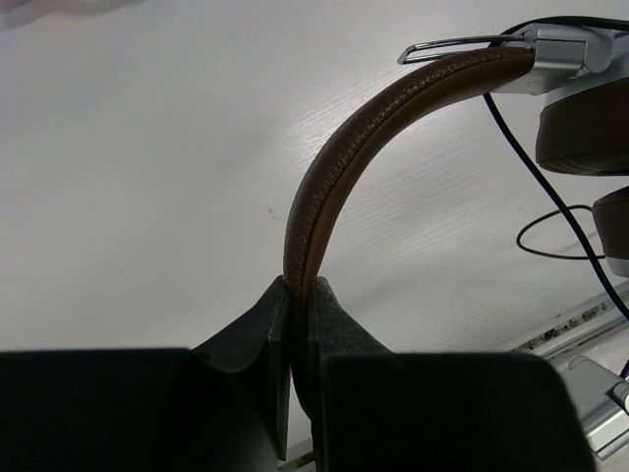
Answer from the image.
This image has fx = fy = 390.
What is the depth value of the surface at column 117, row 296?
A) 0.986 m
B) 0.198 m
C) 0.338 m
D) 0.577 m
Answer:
C
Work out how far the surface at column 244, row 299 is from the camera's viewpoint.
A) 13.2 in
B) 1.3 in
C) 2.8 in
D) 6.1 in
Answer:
A
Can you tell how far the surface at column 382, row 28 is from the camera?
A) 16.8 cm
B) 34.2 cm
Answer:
B
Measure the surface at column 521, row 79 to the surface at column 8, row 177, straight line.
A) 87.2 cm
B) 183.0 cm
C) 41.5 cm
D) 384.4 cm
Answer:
C
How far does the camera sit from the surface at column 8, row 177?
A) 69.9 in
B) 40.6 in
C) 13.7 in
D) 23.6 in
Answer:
C
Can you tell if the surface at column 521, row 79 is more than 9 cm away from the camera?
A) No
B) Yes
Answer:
B
